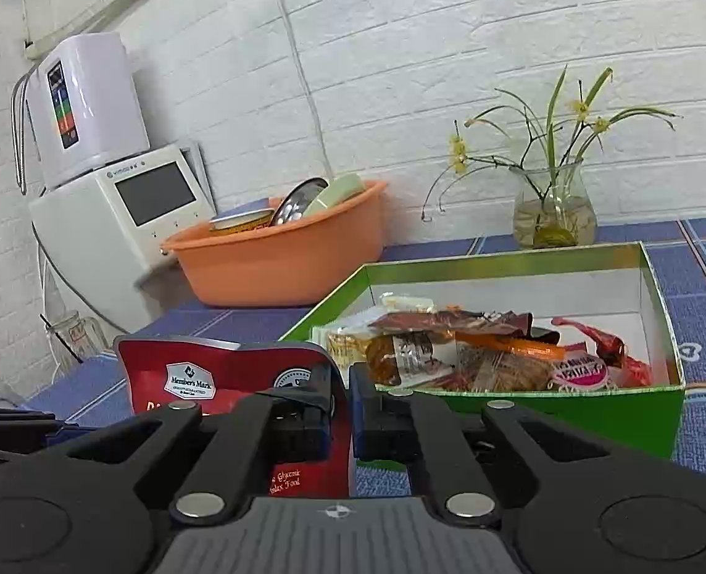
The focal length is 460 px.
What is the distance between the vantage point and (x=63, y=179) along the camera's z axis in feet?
2.73

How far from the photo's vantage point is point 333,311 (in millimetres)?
423

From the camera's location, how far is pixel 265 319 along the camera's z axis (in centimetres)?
60.6

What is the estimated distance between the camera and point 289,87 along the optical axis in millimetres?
755

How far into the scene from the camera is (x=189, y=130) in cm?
90.3

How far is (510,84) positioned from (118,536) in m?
0.68

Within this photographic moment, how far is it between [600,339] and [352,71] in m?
0.59

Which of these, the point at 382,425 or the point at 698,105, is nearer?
the point at 382,425

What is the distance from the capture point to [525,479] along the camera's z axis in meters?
0.06

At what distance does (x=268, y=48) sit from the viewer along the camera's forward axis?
737 mm

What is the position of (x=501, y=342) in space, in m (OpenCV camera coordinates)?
(0.092, 0.035, 0.274)

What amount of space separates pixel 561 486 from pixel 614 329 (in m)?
0.36

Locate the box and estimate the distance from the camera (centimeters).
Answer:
(620, 418), 19.6 centimeters

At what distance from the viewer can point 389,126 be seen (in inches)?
27.71

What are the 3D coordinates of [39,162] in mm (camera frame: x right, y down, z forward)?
(-805, -310, 950)

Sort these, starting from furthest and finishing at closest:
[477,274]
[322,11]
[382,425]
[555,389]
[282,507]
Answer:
[322,11] → [477,274] → [555,389] → [382,425] → [282,507]

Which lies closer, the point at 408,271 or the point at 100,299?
the point at 408,271

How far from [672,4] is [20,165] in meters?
1.17
